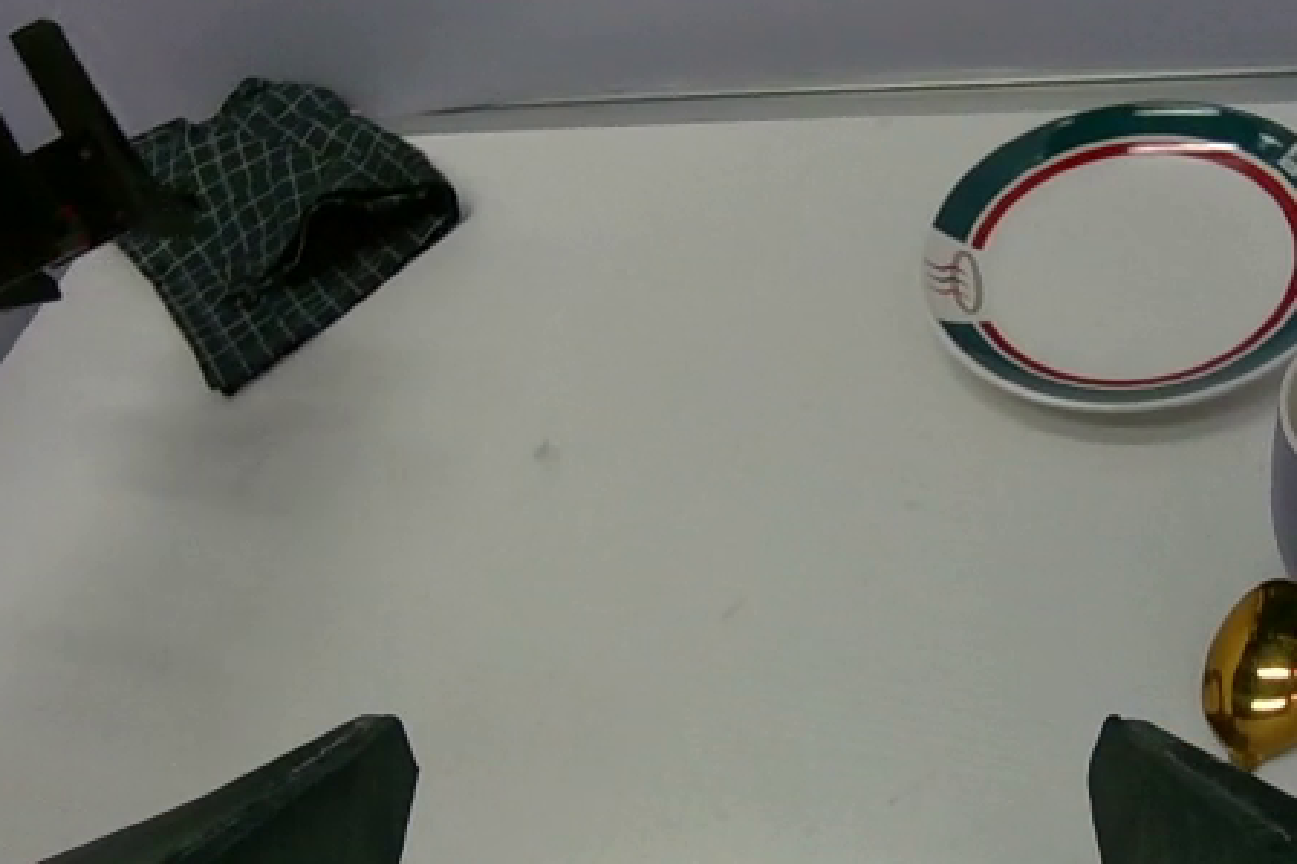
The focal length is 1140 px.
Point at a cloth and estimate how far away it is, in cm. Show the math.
Pixel: (313, 197)
Edge pixels: (157, 284), (380, 129)
Size in the image = sqrt((380 - 157)^2 + (284 - 129)^2) = 272 px
Physical size ≈ 18.8 cm
Depth = focal length * physical size / size in the image = 1140 * 18.8 / 272 = 78.8 cm
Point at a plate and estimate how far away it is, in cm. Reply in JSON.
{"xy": [1142, 255], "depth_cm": 55.5}
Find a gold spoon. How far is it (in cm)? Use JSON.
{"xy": [1269, 651], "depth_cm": 41.0}
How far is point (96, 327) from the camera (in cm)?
78.3
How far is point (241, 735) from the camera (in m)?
0.558
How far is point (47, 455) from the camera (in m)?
0.724
